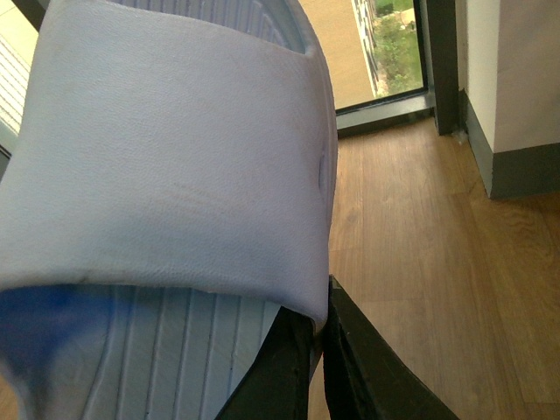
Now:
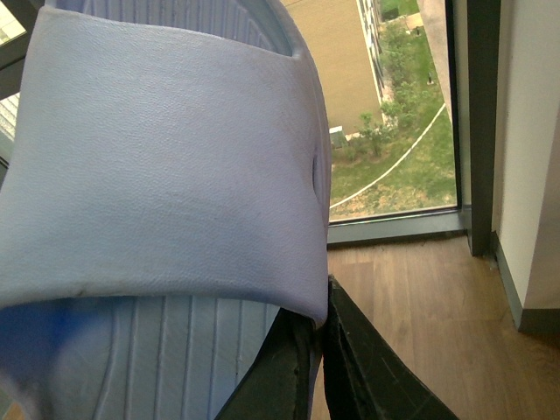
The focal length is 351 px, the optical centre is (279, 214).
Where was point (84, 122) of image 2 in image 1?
moved
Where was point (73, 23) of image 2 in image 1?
moved
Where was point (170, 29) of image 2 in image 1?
moved
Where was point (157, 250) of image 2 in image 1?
moved
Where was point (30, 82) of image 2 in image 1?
moved
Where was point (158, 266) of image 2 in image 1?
moved
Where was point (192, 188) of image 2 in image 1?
moved
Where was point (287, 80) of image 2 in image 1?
moved
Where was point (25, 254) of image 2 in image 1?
moved
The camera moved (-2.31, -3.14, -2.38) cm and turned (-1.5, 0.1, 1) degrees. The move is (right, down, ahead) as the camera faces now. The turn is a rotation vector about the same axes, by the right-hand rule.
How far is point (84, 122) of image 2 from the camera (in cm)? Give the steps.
Match in image 1: it moved, so can't triangulate
Estimated depth ≈ 7.5 cm
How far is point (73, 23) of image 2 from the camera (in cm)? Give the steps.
Match in image 1: it moved, so can't triangulate
Estimated depth ≈ 8.2 cm
